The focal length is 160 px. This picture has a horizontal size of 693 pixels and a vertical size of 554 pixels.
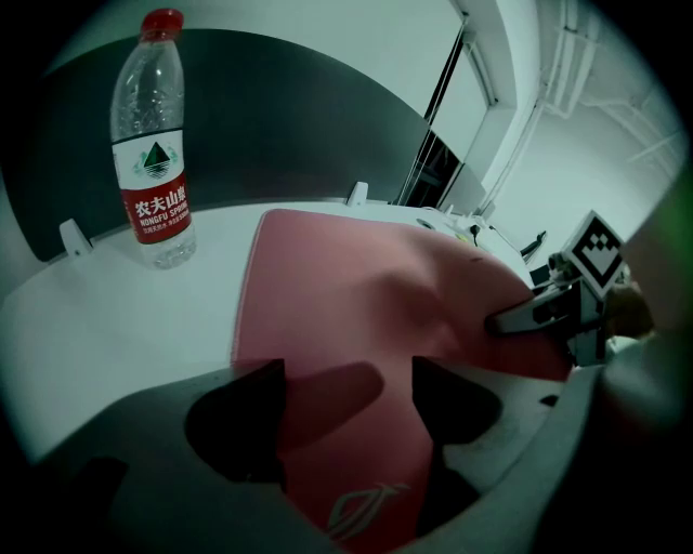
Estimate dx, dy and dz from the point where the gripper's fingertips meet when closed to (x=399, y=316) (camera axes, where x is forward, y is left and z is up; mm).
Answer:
(50, -45, 12)

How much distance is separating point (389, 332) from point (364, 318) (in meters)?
0.03

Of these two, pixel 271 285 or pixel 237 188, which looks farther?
pixel 237 188

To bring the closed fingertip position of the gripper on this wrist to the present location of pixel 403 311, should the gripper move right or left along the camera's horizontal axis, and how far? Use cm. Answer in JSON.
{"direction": "right", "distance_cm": 5.2}

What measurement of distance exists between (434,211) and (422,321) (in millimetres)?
681

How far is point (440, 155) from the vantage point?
0.97 metres

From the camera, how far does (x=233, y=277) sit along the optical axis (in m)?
0.14

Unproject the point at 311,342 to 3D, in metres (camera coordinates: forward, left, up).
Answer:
(0.118, 0.028, -0.051)

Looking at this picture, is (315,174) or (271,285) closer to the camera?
(271,285)

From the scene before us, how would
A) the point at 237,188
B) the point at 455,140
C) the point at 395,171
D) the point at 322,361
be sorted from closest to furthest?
the point at 322,361, the point at 237,188, the point at 395,171, the point at 455,140

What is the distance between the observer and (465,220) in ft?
2.70

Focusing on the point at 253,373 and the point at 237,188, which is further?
the point at 237,188

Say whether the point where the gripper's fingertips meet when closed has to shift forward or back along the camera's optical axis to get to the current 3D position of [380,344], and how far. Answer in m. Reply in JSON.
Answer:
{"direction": "forward", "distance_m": 0.024}

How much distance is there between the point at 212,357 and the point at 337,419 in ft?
0.31

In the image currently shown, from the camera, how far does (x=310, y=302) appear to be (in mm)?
144

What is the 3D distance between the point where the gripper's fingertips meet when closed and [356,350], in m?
0.02

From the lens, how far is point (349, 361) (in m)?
0.12

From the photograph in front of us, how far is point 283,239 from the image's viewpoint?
0.20m

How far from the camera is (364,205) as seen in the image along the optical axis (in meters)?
0.38

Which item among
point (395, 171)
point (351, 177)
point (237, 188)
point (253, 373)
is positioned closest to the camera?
point (253, 373)

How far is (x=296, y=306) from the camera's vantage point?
0.14 m

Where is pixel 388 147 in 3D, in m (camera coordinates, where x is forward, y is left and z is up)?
(0.297, -0.090, 0.286)

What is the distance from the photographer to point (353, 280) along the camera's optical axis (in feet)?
0.59

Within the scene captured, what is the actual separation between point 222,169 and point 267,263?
166mm

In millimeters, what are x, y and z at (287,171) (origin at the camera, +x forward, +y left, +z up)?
(233, 99, 175)

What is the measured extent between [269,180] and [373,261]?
212 mm

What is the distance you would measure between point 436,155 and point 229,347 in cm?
146.3
